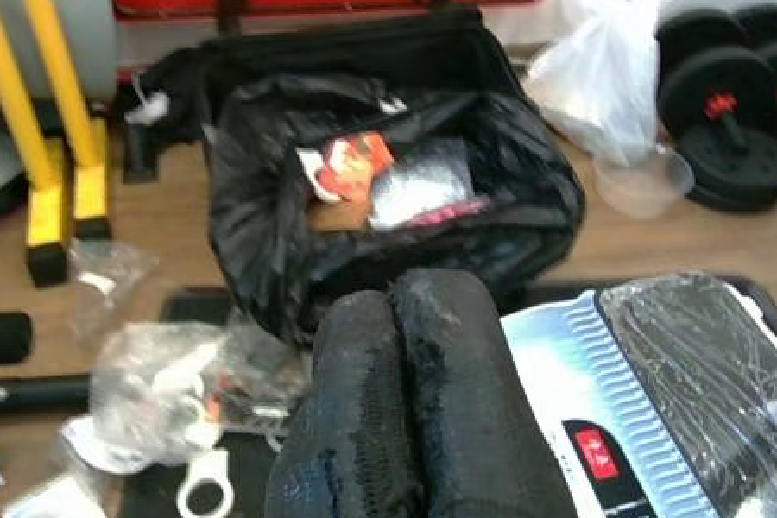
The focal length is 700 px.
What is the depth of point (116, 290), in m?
1.02
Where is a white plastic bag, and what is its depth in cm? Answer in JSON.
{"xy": [591, 83], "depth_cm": 130.2}
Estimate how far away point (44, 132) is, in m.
1.23
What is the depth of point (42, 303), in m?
1.04
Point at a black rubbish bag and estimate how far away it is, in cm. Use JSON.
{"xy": [289, 271], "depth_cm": 84.1}
